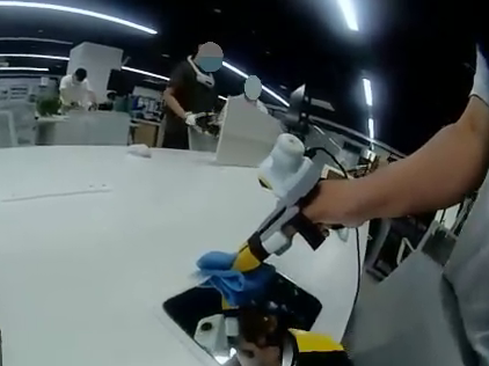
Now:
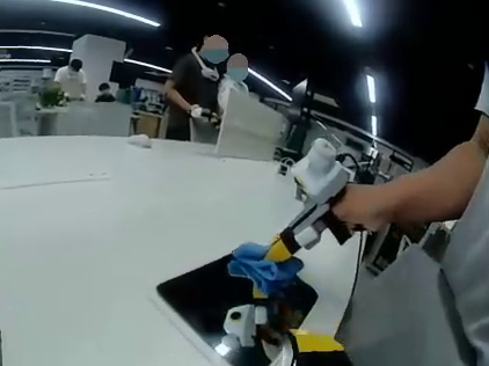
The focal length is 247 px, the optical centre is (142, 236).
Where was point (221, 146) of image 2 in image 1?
[221, 154]
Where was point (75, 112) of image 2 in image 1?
[74, 121]
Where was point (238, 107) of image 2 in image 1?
[235, 113]
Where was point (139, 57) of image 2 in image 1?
[136, 65]
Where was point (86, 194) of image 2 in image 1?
[86, 205]
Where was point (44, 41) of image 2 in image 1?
[42, 48]
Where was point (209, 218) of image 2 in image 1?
[210, 228]
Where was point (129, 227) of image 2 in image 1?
[130, 239]
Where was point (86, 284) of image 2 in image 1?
[89, 298]
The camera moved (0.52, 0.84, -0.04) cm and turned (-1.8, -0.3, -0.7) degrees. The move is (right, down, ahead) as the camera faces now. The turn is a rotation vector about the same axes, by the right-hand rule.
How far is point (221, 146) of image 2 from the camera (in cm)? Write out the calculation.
In image 1: (221, 154)
Lens distortion: too large to triangulate
Depth: about 119.7 cm
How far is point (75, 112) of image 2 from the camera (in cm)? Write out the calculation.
In image 1: (74, 121)
Lens distortion: too large to triangulate
Depth: about 180.0 cm
